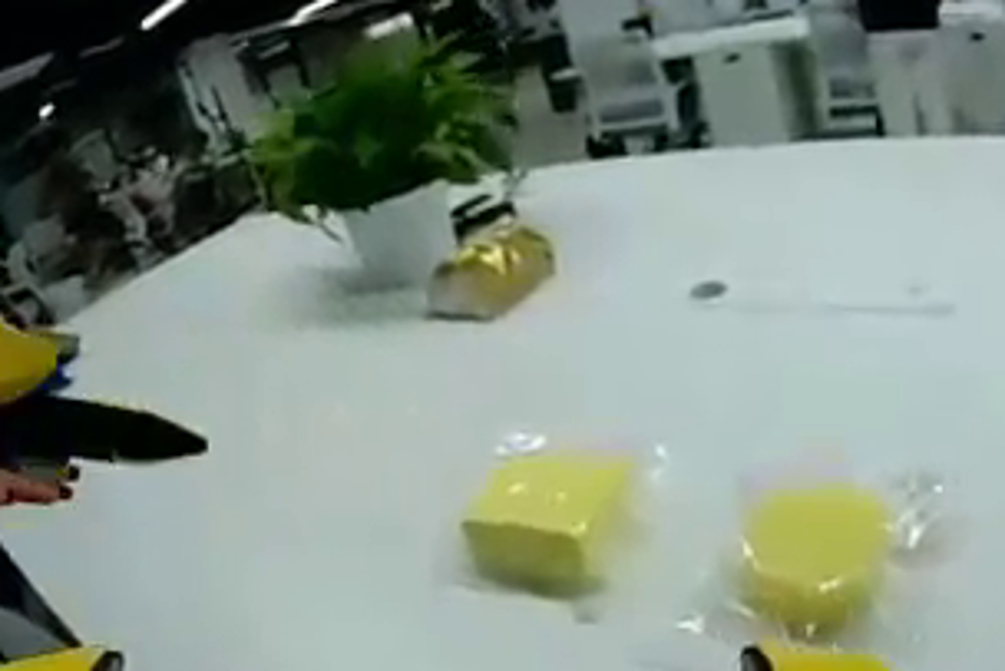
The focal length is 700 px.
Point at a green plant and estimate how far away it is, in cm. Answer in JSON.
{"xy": [408, 117], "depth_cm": 88.0}
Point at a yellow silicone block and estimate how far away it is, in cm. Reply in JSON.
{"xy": [540, 527], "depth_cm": 38.7}
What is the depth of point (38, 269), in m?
4.919
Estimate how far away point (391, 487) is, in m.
0.550
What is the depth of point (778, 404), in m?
0.468
